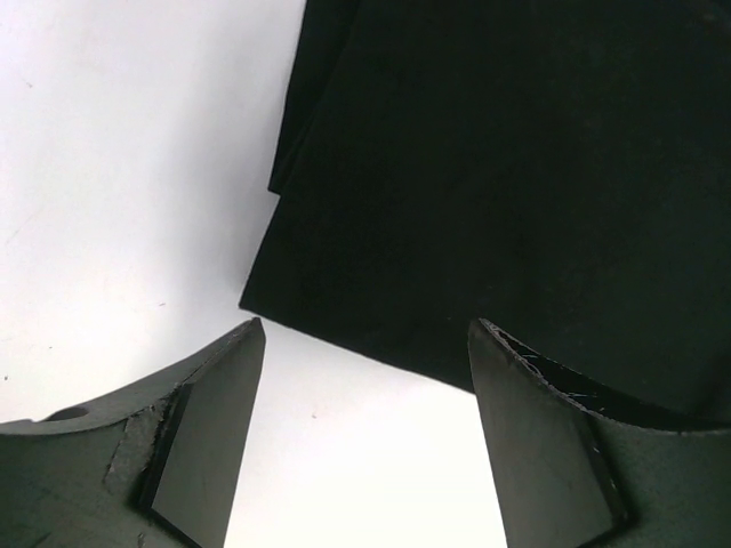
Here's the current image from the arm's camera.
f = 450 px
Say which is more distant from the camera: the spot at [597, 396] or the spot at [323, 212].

the spot at [323, 212]

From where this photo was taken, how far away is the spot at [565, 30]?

156 mm

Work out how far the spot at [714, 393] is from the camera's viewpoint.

185 mm

